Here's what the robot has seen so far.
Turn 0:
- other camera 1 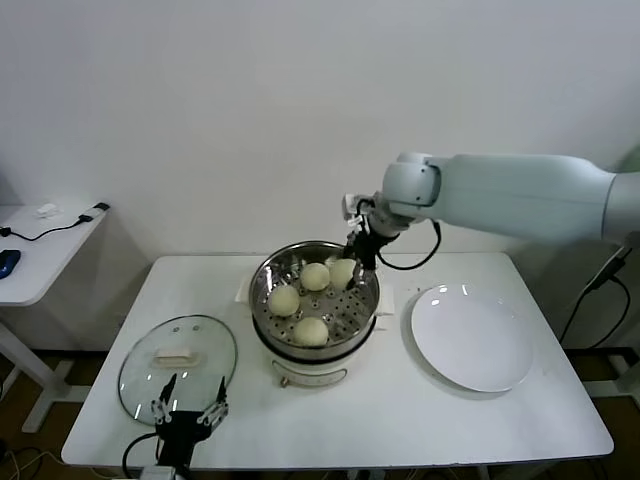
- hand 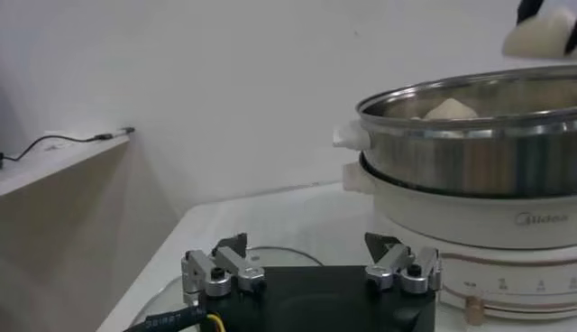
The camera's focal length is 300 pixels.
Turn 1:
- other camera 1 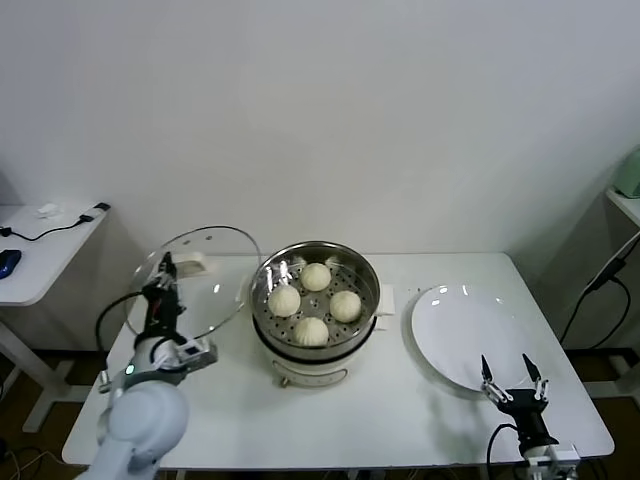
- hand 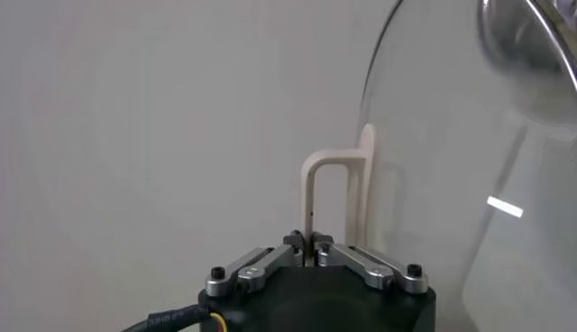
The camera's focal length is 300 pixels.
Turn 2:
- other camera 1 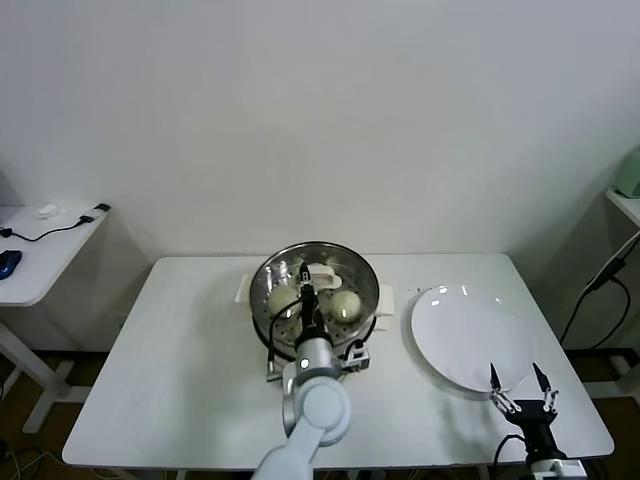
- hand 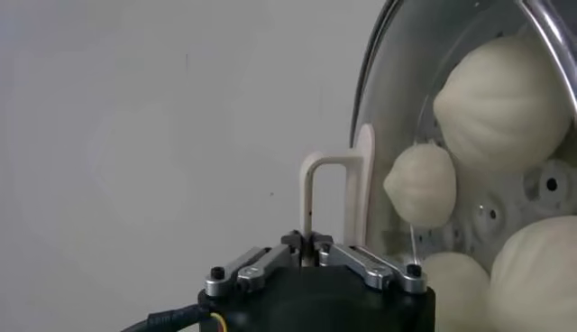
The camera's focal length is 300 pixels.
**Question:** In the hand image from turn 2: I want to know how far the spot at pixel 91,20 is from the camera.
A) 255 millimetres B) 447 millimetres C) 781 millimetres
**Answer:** B)

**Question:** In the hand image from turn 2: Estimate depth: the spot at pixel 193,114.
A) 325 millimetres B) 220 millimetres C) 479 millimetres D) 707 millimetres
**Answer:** C)

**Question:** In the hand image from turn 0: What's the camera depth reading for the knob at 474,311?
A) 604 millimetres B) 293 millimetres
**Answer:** B)

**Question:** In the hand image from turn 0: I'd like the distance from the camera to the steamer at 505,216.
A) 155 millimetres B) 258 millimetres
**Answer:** B)

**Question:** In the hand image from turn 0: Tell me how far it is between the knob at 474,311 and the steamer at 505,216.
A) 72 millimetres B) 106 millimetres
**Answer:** B)

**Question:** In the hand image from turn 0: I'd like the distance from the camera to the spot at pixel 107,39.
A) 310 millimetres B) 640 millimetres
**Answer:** B)

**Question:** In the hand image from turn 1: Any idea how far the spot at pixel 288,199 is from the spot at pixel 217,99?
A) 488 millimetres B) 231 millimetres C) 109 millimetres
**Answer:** B)

